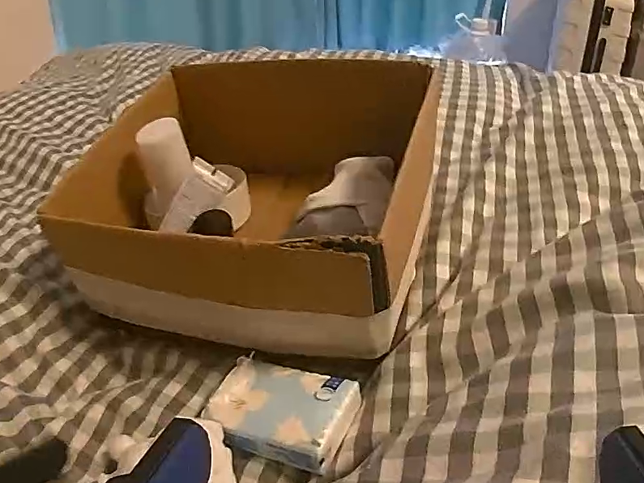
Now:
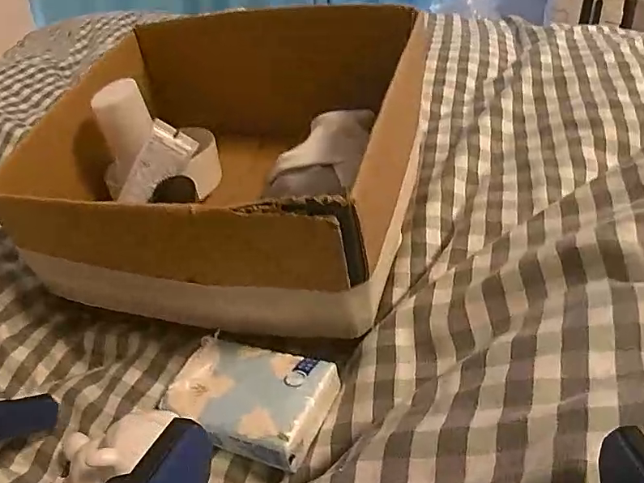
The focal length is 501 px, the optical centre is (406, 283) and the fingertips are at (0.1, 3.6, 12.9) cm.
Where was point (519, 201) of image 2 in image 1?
[519, 241]
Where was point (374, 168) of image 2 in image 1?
[398, 212]
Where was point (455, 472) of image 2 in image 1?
[464, 466]
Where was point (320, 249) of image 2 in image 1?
[349, 281]
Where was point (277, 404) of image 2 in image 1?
[308, 415]
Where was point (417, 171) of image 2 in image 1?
[429, 212]
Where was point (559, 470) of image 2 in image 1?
[548, 462]
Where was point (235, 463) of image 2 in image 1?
[269, 467]
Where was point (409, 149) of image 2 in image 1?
[424, 193]
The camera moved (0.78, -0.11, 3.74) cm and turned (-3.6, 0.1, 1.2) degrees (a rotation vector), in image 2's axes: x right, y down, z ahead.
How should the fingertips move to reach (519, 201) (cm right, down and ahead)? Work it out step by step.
Match in image 1: (519, 241)
Lens distortion: small
With the camera's turn undone = (519, 241) rotated by (3.6, -0.1, -1.2) degrees = (518, 207)
Disparity in y = 207 - 201 = 6 px, too small to triangulate
Depth: about 29.6 cm
Right of the camera: about 6.9 cm
Down from the camera: about -5.0 cm
Offset = (right, down, depth) - fingertips = (6.9, -5.0, 29.6) - (0.1, 3.6, 12.9) = (6.8, -8.6, 16.7) cm
If I closed now, would that point be between the fingertips? no
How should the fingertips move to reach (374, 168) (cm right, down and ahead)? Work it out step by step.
Match in image 1: (398, 212)
Lens distortion: small
With the camera's turn undone = (398, 212) rotated by (3.6, -0.1, -1.2) degrees = (395, 180)
Disparity in x = 395 - 374 = 21 px
Pixels from centre = 395 - 406 = -11 px
Depth = (focal length * move right - pixels from centre * move ahead) / disparity = (501 * 0.78 - (-11) * 3.74) / 21 = (390.78 - (-41.14)) / 21 = 431.92 / 21 = 20.6 cm
Right of the camera = (x - centre x) * depth / focal length = (374 - 406) * 20.6 / 501 = -1.3 cm
Down from the camera = (y - centre y) * depth / focal length = (168 - 283) * 20.6 / 501 = -4.7 cm
Offset = (right, down, depth) - fingertips = (-1.3, -4.7, 20.6) - (0.1, 3.6, 12.9) = (-1.4, -8.3, 7.7) cm
If I closed now, would that point be between the fingertips? no
